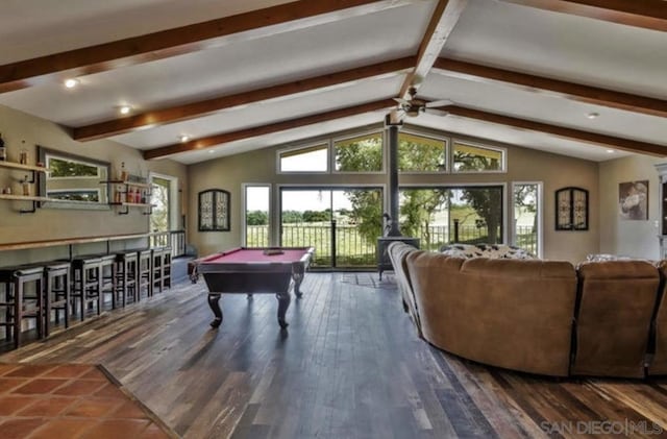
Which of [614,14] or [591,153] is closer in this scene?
[614,14]

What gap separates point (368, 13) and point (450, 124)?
5472 millimetres

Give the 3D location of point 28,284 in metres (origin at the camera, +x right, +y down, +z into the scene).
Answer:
(-3.49, 0.74, 4.78)

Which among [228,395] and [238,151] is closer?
[228,395]

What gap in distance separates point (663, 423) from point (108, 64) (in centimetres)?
492

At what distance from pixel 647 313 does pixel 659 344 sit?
28 centimetres

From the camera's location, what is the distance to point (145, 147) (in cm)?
743

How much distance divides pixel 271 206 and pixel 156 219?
2.53 metres

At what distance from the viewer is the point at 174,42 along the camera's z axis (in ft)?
12.0

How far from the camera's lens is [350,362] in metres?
3.65

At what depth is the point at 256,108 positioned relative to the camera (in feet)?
22.4

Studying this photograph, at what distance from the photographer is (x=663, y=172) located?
23.2ft

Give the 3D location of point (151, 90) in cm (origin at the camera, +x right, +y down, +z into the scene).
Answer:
(-219, -155, 502)

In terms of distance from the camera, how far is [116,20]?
334 centimetres

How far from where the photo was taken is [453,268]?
3523mm

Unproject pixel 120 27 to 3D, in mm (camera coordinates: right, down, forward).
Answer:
(-1773, -1596, 3479)

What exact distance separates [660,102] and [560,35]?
7.55ft

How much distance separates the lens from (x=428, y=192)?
32.3 feet

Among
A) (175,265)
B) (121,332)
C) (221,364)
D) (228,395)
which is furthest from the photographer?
(175,265)

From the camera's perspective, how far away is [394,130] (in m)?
8.88

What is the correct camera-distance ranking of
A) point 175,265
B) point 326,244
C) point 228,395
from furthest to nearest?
point 326,244 > point 175,265 > point 228,395

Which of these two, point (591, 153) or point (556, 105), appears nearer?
point (556, 105)

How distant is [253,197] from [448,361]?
7.00 meters
